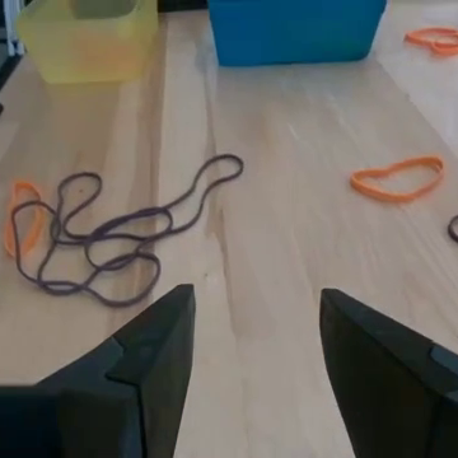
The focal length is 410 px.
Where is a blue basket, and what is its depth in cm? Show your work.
Location: (269, 31)
Edges: (214, 33), (374, 33)
Apparent size = 374 − 214 = 160 px
Physical size ≈ 16.6 cm
Distance = focal length × physical size / apparent size = 410 × 16.6 / 160 = 42.5 cm
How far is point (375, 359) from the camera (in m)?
0.075
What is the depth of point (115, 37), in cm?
41.2
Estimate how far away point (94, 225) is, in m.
0.288
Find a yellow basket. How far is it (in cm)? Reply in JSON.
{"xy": [88, 37], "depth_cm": 41.1}
